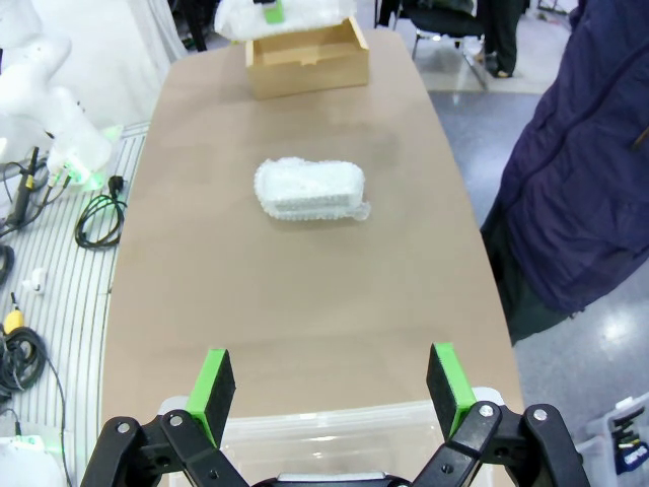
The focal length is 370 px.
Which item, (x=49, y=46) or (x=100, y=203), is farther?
(x=100, y=203)

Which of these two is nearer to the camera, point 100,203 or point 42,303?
point 42,303

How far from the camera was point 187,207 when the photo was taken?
0.602m

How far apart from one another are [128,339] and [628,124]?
76.7 centimetres

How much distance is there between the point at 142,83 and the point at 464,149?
1.808 meters

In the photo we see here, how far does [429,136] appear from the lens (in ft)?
2.108

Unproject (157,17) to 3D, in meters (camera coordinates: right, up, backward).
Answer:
(-0.953, 1.326, -1.650)

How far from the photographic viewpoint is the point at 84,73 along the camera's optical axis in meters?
1.542

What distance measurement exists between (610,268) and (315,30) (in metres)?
0.790

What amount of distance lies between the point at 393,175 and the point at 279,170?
0.662 ft

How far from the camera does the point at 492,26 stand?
6.278 ft

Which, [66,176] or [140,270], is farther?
[66,176]

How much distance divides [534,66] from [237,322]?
112.63 inches

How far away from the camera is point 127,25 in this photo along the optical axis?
4.570ft

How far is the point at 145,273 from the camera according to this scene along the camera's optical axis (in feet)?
1.796

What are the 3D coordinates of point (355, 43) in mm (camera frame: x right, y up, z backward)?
(68, 466, -737)

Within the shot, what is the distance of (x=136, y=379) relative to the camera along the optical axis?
18.31 inches

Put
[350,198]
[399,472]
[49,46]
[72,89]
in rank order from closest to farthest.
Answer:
1. [399,472]
2. [350,198]
3. [49,46]
4. [72,89]

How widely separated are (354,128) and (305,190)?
0.229m

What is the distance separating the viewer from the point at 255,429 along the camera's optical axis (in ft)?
1.297

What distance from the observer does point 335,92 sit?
71.7 centimetres

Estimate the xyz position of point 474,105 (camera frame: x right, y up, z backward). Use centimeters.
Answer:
(90.5, 88.6, -200.1)

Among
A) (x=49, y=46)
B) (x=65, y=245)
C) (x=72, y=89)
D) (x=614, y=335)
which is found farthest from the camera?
(x=72, y=89)
